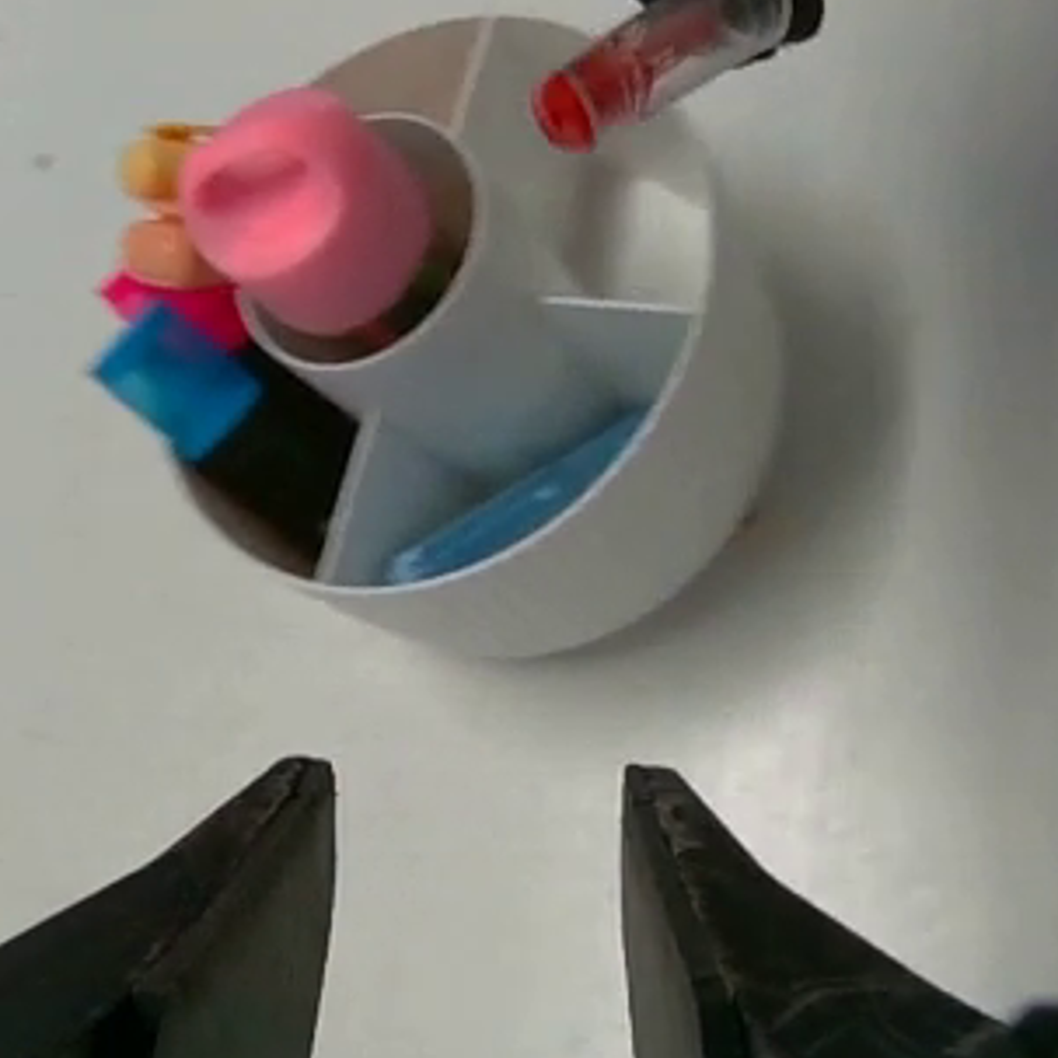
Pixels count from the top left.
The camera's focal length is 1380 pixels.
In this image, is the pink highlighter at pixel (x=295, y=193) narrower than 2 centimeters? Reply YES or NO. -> NO
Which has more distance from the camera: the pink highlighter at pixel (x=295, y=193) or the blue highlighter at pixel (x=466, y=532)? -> blue highlighter
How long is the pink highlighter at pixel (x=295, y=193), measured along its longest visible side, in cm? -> 5.8
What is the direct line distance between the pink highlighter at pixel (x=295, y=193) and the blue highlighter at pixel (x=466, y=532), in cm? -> 8.8
